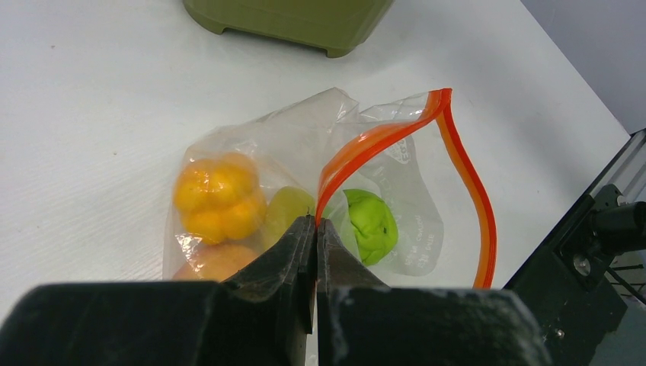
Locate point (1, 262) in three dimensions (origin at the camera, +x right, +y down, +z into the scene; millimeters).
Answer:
(-249, 58, 250)

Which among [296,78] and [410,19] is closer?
[296,78]

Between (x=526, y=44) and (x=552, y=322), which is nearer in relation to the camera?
(x=552, y=322)

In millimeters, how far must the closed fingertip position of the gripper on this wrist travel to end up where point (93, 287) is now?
117

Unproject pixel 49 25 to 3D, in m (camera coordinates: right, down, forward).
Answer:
(-0.273, -0.158, 0.322)

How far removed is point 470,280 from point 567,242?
17.5cm

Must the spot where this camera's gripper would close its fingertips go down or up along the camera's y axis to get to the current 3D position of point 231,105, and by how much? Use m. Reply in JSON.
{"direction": "up", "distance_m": 0.104}

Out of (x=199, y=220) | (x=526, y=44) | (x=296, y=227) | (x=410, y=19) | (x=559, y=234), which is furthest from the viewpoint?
(x=526, y=44)

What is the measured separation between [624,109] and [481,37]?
0.34 m

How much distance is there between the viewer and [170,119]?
33.1 cm

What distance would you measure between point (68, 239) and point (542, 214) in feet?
1.80

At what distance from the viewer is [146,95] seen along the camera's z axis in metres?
0.33

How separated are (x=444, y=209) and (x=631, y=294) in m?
0.31

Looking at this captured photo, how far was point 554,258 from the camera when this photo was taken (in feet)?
1.43

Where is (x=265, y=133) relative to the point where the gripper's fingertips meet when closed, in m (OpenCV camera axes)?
(-0.061, -0.072, 0.200)

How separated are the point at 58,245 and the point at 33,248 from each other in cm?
1.6

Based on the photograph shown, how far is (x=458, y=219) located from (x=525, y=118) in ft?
0.78

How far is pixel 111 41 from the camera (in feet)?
1.11

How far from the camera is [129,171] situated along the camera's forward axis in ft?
0.99

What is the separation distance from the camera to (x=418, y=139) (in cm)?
42.9

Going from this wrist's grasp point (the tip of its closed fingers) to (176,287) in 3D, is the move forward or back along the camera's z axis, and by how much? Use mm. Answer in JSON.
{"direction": "back", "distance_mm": 115}

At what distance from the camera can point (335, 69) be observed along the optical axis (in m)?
0.42

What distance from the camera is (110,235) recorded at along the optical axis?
28.0 cm

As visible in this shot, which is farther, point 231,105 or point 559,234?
point 559,234

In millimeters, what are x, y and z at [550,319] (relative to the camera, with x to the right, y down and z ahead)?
(272, 162, 399)

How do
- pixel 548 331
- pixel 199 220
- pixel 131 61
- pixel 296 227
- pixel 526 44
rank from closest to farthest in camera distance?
pixel 296 227 < pixel 199 220 < pixel 131 61 < pixel 548 331 < pixel 526 44

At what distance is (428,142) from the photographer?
1.422ft
